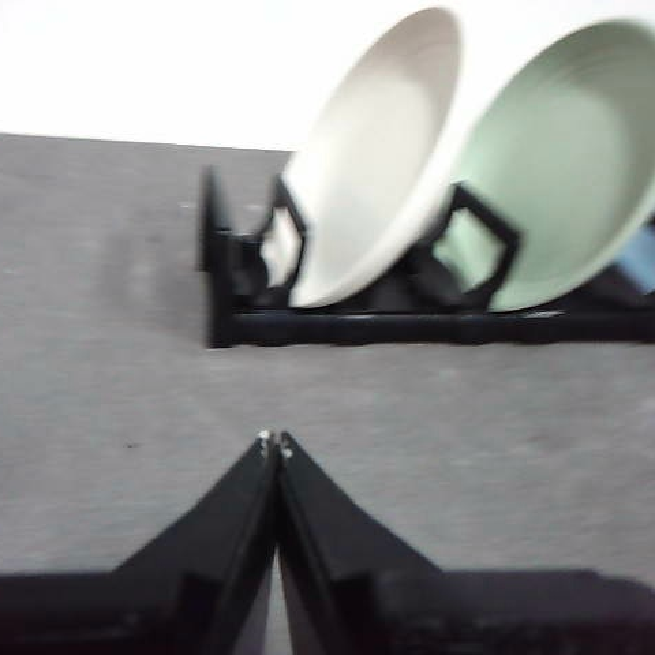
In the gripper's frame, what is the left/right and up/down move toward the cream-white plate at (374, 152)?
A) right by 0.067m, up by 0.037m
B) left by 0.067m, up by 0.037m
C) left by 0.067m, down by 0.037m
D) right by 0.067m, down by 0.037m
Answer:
A
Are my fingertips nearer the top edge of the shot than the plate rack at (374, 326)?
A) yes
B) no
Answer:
B
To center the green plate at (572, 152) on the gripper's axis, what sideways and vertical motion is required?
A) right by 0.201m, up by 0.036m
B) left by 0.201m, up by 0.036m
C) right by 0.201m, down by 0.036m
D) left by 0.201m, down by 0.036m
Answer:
A
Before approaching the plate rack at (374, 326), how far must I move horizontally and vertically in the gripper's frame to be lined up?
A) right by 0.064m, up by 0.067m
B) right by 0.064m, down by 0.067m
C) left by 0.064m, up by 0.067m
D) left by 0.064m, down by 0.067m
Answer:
B
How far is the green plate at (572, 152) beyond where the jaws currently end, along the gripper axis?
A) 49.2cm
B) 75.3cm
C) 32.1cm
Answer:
C
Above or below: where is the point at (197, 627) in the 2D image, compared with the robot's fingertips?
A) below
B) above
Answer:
A
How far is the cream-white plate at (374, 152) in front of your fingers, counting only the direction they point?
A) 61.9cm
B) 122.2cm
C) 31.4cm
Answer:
C
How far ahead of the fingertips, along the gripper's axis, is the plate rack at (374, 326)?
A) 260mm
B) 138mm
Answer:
A
